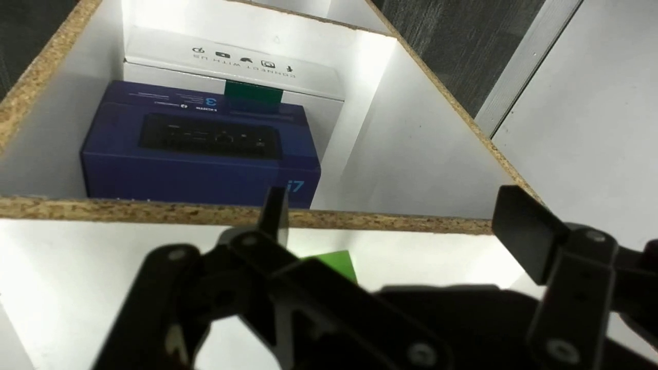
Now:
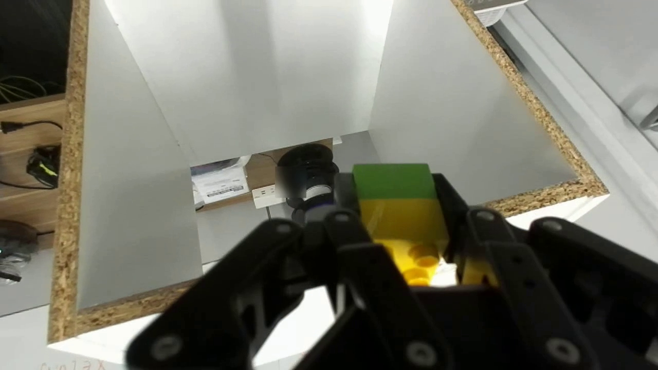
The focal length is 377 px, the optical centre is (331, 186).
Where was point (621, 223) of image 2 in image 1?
out of view
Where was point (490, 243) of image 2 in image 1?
on the gripper
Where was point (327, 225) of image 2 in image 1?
on the gripper
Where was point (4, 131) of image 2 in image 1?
out of view
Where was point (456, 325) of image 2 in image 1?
on the gripper
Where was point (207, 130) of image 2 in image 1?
out of view
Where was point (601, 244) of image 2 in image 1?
on the gripper
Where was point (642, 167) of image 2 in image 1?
out of view
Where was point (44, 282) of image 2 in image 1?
out of view
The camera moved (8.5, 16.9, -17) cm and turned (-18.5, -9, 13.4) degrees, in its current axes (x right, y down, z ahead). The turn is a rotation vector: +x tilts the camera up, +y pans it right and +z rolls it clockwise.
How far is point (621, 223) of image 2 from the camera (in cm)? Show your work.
In image 1: out of view, so can't triangulate
Depth by eye ≈ 117.9 cm
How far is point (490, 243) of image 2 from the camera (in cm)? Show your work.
In image 1: it moves with the camera, so can't triangulate
Depth by eye ≈ 10.3 cm
